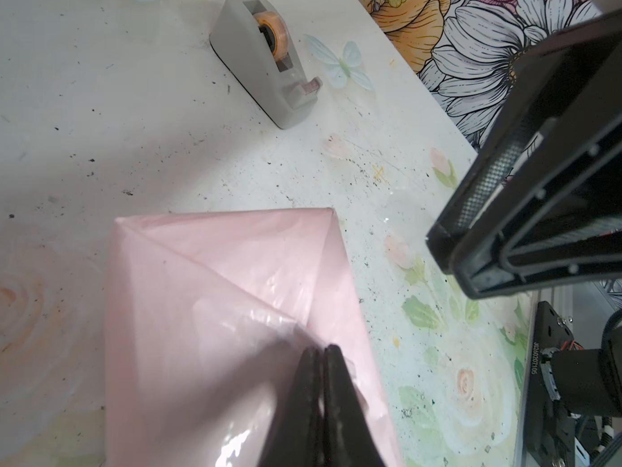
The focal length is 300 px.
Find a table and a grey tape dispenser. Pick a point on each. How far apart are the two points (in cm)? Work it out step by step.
Table: pixel (42, 121), depth ≈ 20.1 cm
Grey tape dispenser: pixel (264, 60), depth ≈ 28.4 cm
Offset across the image ≈ 15.0 cm
Depth offset = 28.4 - 20.1 = 8.3 cm
Distance = sqrt(offset across the image^2 + depth offset^2) = sqrt(15.0^2 + 8.3^2) = 17.1 cm
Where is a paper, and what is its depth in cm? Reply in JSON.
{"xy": [206, 289], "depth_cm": 8.8}
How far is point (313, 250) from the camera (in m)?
0.11
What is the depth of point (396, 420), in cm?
25.1
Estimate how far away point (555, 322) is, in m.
0.43
